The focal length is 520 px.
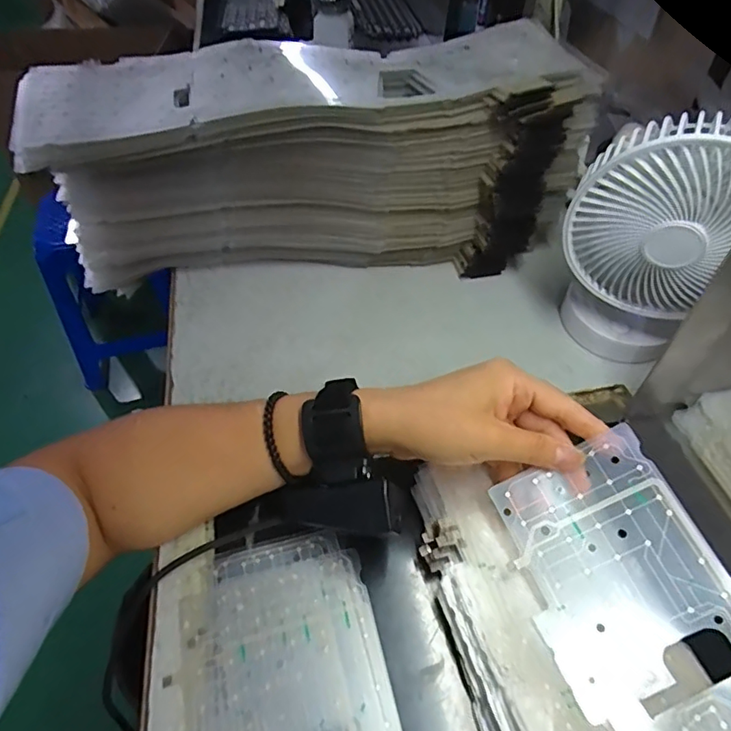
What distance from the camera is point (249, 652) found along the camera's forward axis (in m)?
0.31

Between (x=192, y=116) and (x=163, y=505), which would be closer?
(x=163, y=505)

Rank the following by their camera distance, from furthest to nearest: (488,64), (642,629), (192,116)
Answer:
(488,64) > (192,116) > (642,629)

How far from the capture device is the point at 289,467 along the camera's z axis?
327mm

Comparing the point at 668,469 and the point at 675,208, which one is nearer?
the point at 675,208

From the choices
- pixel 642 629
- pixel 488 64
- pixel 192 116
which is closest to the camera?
pixel 642 629

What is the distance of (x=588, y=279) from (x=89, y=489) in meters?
0.39

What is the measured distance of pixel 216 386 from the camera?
1.424ft

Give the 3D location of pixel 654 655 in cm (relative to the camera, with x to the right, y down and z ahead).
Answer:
(15.0, 15.0, 27.1)

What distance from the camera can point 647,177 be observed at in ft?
1.12

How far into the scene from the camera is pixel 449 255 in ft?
1.71

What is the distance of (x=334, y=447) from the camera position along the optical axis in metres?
0.31

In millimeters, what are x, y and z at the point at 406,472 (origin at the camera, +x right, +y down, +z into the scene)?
(28, 74, 357)

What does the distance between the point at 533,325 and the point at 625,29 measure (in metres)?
0.58

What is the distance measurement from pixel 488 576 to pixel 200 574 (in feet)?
0.60

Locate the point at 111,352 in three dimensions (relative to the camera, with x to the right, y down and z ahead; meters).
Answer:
(-0.678, -0.035, 1.376)

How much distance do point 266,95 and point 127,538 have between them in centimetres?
34.3

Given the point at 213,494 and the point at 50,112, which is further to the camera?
the point at 50,112

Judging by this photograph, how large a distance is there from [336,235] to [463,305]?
0.14 m

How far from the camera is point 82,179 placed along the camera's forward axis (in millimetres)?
421

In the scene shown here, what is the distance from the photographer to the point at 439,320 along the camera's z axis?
486 millimetres

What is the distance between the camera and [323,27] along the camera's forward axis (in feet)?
2.30

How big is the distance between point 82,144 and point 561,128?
0.38 metres
